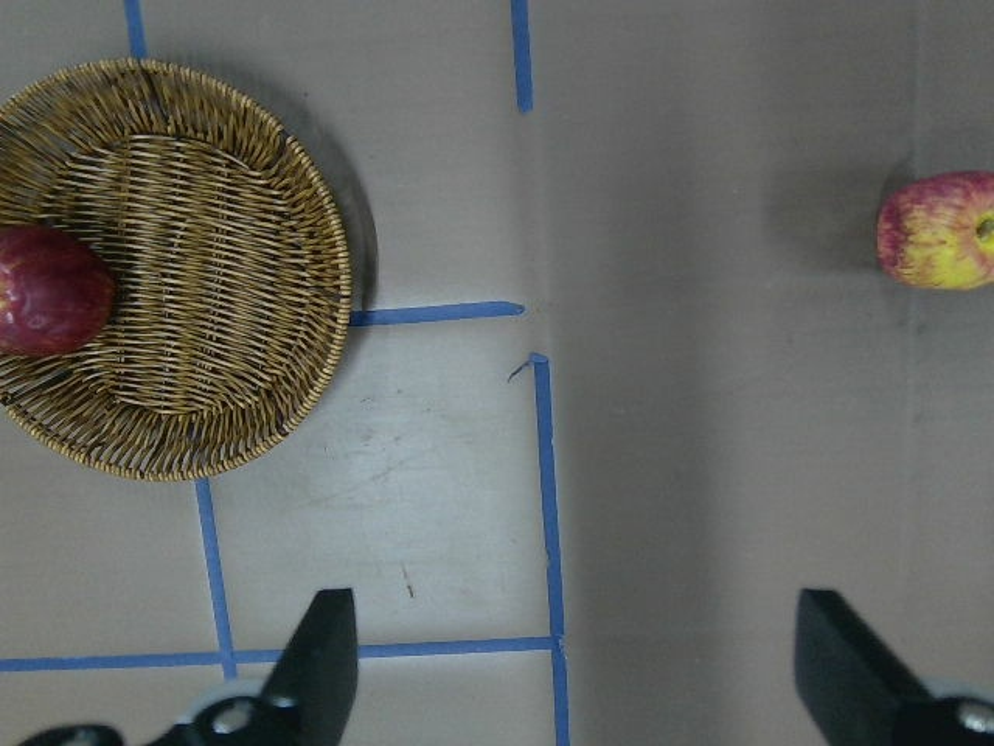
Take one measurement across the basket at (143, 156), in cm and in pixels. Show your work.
Physical span ≈ 25.4 cm
Edges: (175, 66), (175, 479)
Apparent span = 479 - 66 = 413 px
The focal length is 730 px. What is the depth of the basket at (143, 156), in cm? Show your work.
Distance = focal length * physical span / apparent span = 730 * 25.4 / 413 = 44.9 cm
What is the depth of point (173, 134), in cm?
45.1
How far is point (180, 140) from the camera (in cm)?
45.2
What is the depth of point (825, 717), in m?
0.124
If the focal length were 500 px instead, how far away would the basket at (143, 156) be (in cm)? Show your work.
Distance = focal length * physical span / apparent span = 500 * 25.4 / 413 = 30.8 cm
